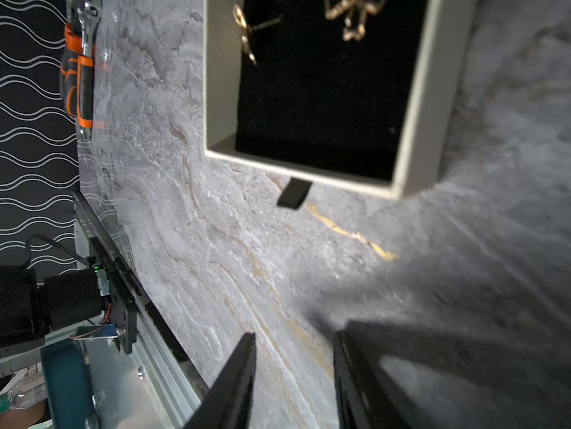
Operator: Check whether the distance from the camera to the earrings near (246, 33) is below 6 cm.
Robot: no
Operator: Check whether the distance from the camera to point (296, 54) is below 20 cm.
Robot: yes
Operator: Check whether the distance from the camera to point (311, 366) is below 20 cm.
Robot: yes
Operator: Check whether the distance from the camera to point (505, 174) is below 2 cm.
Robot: no
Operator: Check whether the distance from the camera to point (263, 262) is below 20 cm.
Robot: yes
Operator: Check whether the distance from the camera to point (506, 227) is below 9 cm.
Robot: yes
